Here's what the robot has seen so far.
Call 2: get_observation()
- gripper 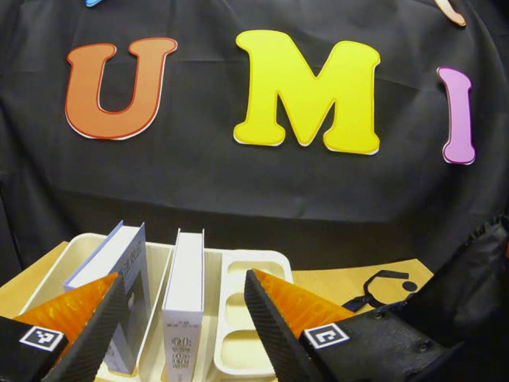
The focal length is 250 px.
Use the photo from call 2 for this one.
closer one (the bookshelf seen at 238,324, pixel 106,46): the bookshelf seen at 238,324
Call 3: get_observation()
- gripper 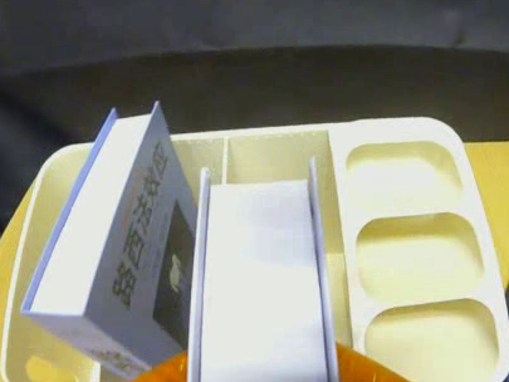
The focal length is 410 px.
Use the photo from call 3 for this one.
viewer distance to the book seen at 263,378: 10.2 cm
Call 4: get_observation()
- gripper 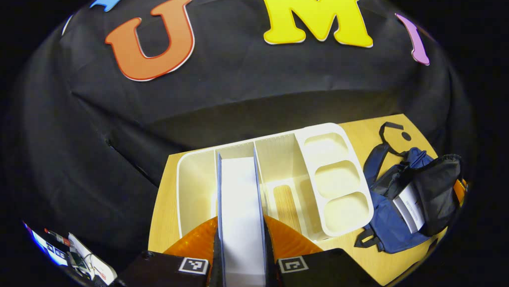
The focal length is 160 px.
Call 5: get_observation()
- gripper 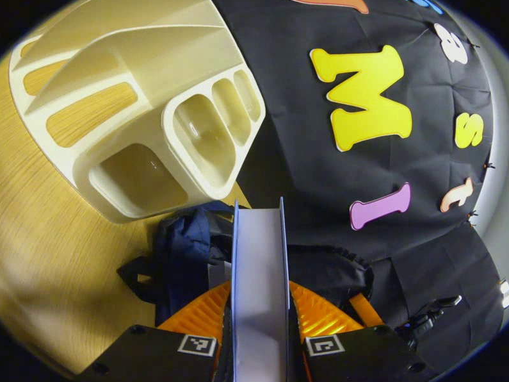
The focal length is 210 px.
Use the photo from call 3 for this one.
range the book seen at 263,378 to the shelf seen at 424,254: 19.7 cm
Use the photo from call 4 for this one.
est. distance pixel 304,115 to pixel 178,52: 45.7 cm
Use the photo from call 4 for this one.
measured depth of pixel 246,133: 56.3 cm
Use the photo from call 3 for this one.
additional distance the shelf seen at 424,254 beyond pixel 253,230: 11.5 cm
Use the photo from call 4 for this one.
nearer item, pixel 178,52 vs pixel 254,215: pixel 254,215
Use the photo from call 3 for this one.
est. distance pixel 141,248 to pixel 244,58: 34.7 cm
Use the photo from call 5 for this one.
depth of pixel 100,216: 17.4 cm
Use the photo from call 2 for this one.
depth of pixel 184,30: 45.6 cm
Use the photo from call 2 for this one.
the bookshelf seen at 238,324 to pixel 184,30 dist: 66.9 cm
